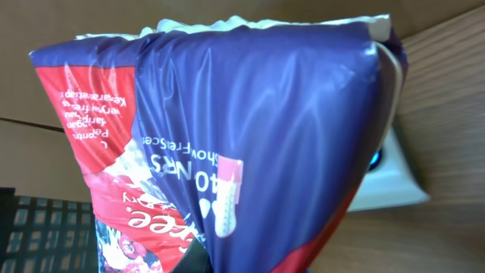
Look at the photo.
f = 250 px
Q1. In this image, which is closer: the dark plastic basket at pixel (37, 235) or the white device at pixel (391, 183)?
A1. That would be the white device.

